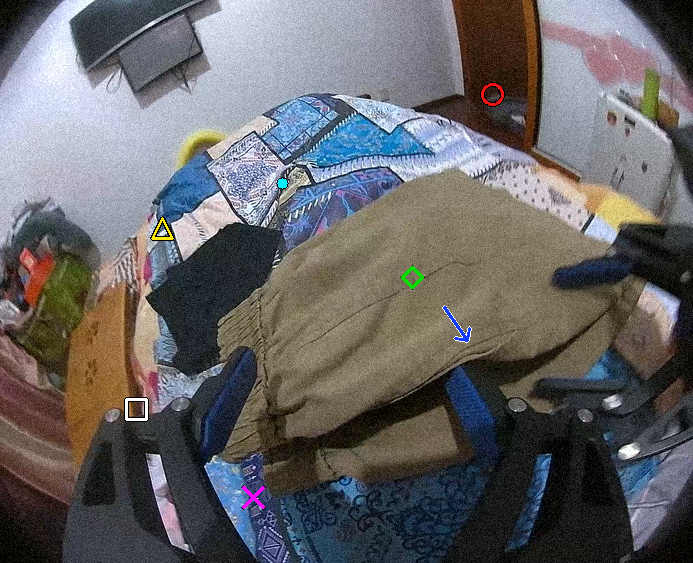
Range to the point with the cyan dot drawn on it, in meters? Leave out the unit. 0.480
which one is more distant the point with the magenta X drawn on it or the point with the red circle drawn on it point with the red circle drawn on it
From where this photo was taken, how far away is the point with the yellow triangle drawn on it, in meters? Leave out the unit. 0.547
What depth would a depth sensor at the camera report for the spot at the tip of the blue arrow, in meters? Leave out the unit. 0.108
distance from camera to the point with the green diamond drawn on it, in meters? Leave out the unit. 0.149
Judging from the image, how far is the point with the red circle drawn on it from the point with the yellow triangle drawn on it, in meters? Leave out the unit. 2.391
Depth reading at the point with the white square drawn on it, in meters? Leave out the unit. 0.339
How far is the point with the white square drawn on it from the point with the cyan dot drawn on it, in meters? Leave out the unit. 0.530
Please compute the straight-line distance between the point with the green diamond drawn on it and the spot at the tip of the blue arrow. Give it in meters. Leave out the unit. 0.053
